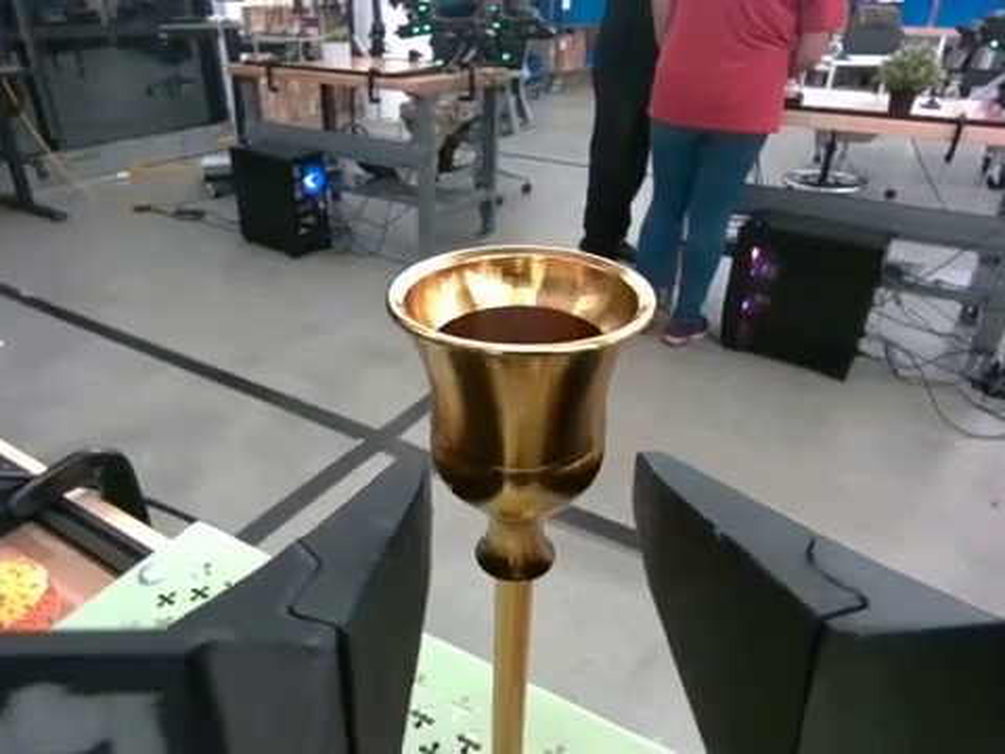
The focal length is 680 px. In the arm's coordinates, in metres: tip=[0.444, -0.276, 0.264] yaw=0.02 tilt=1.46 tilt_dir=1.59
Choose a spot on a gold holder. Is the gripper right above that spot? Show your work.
Gold holder: pixel (520, 398)
Going straight down, the gripper lands at: (548, 488)
Offset right in the picture ~ -0.004 m
Offset up in the picture ~ -0.018 m (measured in the arm's xy plane; from this camera angle, the point appears above the landing spot)
Picture right, in the arm's axes = (cos(yaw), sin(yaw)) = (cos(0.02), sin(0.02)) = (1.000, 0.020)
Picture up, in the arm's axes = (-sin(yaw), cos(yaw)) = (-0.020, 1.000)
Move = offset right * picture right + offset up * picture up = -0.004 * (1.000, 0.020) + (-0.018) * (-0.020, 1.000) = (-0.004, -0.018) m
Goal = tip + move = (0.444, -0.276) + (-0.004, -0.018) = (0.440, -0.294) m
Length of the move = sqrt((-0.004)**2 + (-0.018)**2) = 0.018 m
Lined up (within 0.02 m)? 0.018 < 0.02, so yes
